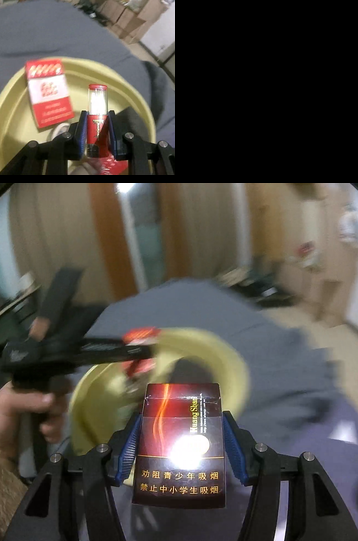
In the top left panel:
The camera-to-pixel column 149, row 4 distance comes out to 33.7 in.
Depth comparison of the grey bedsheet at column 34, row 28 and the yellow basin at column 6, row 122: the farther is the grey bedsheet.
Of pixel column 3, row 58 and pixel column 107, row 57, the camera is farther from pixel column 107, row 57.
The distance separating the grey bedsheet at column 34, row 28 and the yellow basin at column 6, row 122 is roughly 9.3 in.
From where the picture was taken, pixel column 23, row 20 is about 9.7 in away.
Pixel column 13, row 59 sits 7.0 in from the camera.
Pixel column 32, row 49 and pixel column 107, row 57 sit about 7.3 in from each other.
